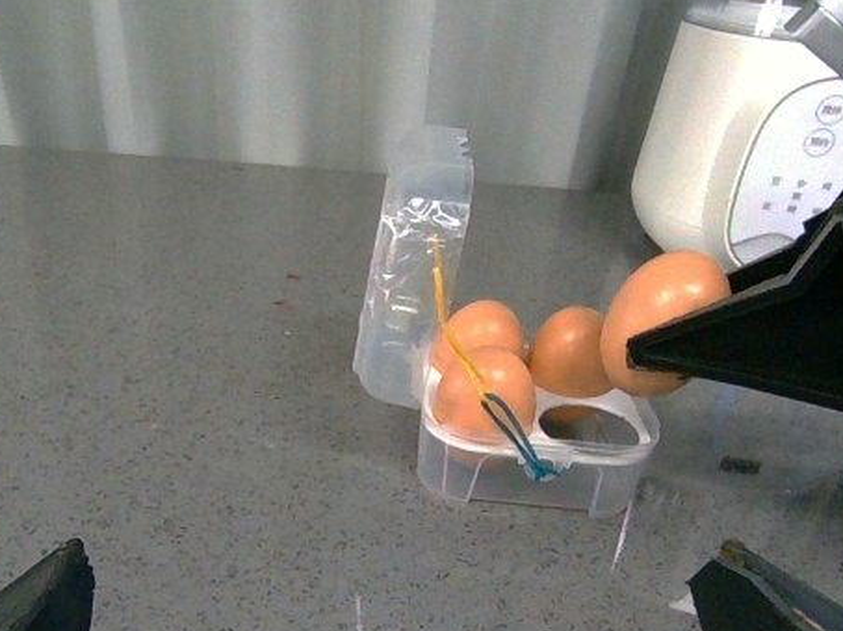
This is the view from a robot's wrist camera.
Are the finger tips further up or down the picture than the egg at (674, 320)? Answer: down
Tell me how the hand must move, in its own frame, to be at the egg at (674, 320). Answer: right: 4.4 inches, down: 1.2 inches and forward: 6.3 inches
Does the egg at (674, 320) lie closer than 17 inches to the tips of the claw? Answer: yes
